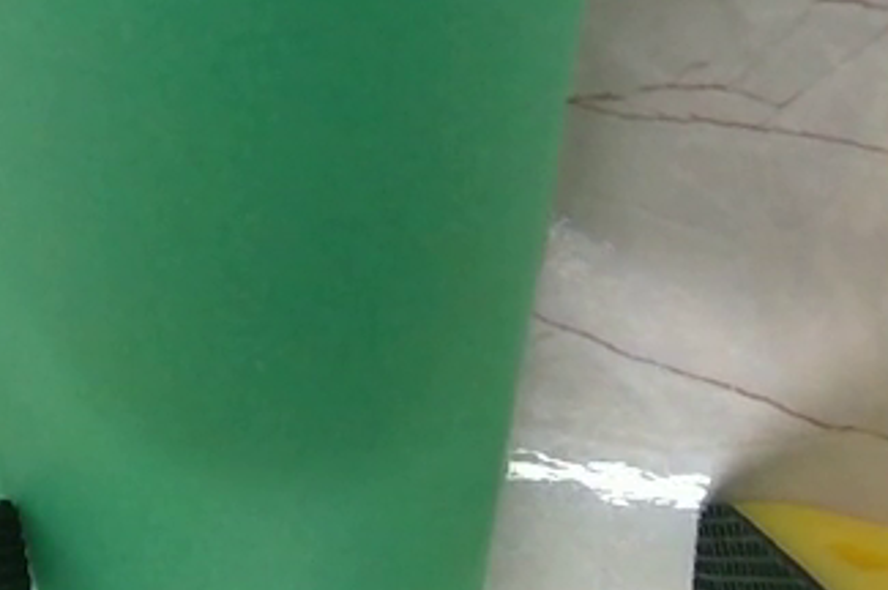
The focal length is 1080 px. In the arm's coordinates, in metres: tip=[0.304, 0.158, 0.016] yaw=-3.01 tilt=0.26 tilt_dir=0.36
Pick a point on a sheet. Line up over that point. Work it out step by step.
Sheet: pixel (116, 34)
Where the gripper would land: (375, 520)
Offset right in the image ≈ -0.019 m
Offset up in the image ≈ 0.045 m
Image right, in the arm's axes = (cos(yaw), sin(yaw)) = (cos(-3.01), sin(-3.01)) = (-0.991, -0.131)
Image up, in the arm's axes = (-sin(yaw), cos(yaw)) = (0.131, -0.991)
Move = offset right * image right + offset up * image up = -0.019 * (-0.991, -0.131) + 0.045 * (0.131, -0.991) = (0.025, -0.042) m
New position = tip + move = (0.304, 0.158) + (0.025, -0.042) = (0.329, 0.116) m
Distance to move = sqrt(0.025^2 + (-0.042)^2) = 0.049 m
Lined up before the move (within 0.02 m)? 0.049 >= 0.02, so no
